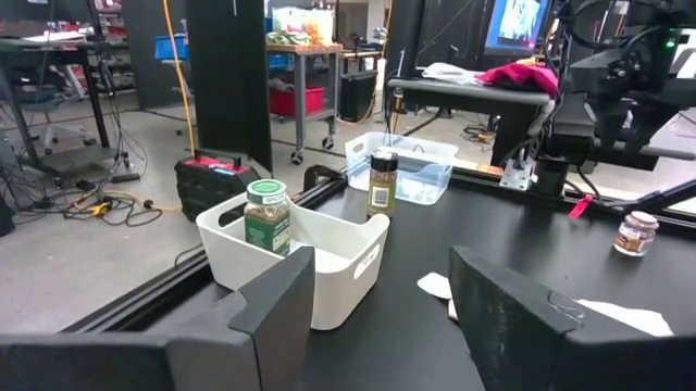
Q1. If you stretched a string from the green-lidded jar at (268, 215) straight to the point at (660, 52), how long would it be? A rough figure will do.
A1. That's roughly 0.5 metres.

Q2. checking depth order, the green-lidded jar at (268, 215) or the point at (286, 63) nearer the camera?
A2. The green-lidded jar at (268, 215) is nearer the lens.

Q3. How much distance separates the camera from the point at (268, 98)? A rough figure will do.
A3. Somewhere near 2.7 metres.

Q4. What is the distance between the camera and the point at (250, 93)? A rough figure will do.
A4. 2.8 metres, roughly.

